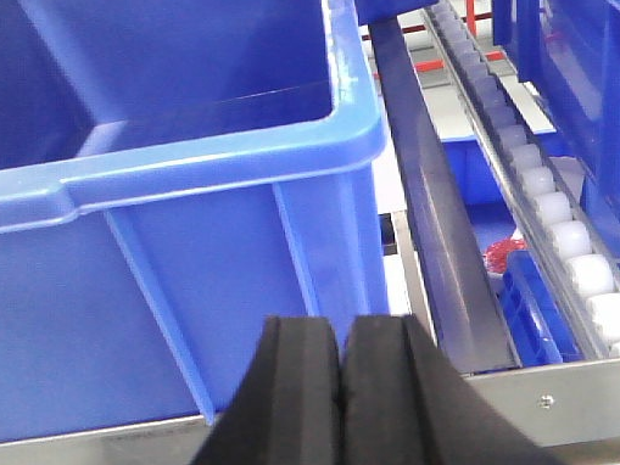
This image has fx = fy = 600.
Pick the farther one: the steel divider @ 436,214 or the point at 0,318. steel divider @ 436,214
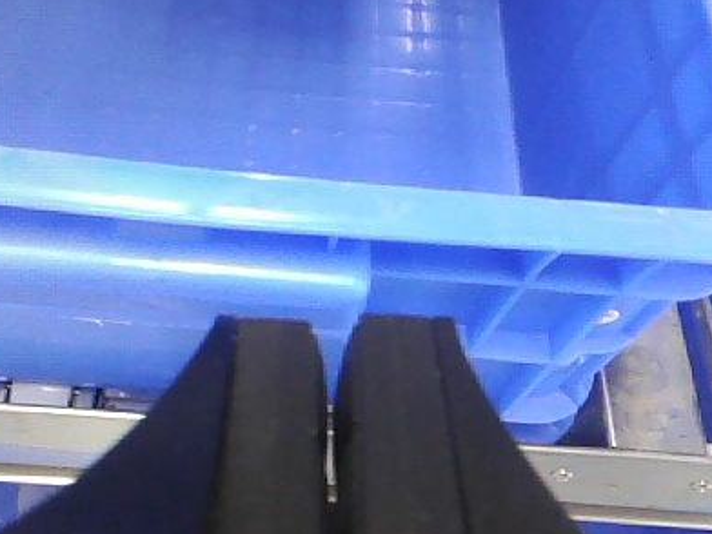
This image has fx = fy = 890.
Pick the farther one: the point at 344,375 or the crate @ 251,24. crate @ 251,24
